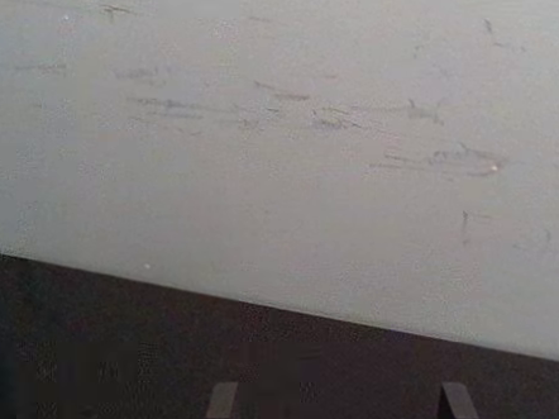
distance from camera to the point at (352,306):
418 millimetres
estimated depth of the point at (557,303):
375 millimetres
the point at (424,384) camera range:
355 millimetres
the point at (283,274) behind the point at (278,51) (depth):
76 millimetres
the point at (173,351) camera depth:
366 millimetres
